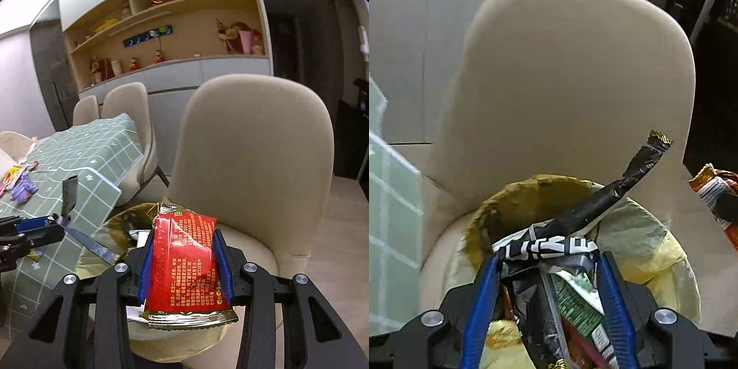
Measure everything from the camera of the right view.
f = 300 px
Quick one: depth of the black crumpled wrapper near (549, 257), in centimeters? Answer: Around 12.2 centimeters
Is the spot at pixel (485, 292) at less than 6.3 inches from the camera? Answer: Yes
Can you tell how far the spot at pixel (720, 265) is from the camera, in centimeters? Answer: Around 125.5 centimeters
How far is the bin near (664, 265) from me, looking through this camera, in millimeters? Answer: Around 269 millimeters
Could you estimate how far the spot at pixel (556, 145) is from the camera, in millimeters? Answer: Around 481 millimeters
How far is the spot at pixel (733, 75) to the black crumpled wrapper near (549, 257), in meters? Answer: Around 1.732 meters
